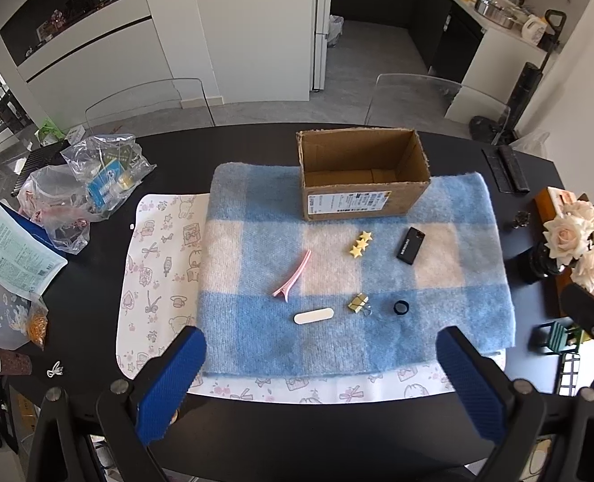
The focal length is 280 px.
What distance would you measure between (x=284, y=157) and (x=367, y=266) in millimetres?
300

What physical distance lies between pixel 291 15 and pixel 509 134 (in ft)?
5.222

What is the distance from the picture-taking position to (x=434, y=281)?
44.4 cm

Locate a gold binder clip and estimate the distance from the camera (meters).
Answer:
(358, 303), 0.429 meters

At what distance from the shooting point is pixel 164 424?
0.072m

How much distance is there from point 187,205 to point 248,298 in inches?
9.98

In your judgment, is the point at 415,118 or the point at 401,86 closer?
the point at 415,118

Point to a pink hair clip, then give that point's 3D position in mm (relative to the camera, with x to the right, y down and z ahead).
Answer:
(295,276), at (-3, 58, 450)

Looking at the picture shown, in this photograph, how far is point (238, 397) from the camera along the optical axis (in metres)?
0.408

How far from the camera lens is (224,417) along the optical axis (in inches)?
15.52

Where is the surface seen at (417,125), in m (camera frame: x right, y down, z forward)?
(0.780, -0.778, 1.583)

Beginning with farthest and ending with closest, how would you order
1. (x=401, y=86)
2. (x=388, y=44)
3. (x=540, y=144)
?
1. (x=388, y=44)
2. (x=401, y=86)
3. (x=540, y=144)

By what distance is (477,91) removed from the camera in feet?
4.220

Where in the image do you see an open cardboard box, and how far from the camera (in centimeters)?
[362, 175], 51.9 centimeters

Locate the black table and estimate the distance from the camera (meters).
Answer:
(315, 425), 0.386 meters

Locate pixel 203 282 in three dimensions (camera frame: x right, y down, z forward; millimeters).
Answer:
(-160, 70, 446)

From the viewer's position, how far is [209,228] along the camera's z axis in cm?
48.3

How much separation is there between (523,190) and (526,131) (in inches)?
55.24

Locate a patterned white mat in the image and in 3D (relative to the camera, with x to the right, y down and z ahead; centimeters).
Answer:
[158,265], at (-28.1, 4.7, 50.3)

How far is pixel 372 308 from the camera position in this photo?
0.433 metres

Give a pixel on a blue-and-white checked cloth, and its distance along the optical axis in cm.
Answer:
(350, 345), 40.5 cm

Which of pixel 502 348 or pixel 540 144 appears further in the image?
pixel 540 144

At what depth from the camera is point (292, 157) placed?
1.919 ft
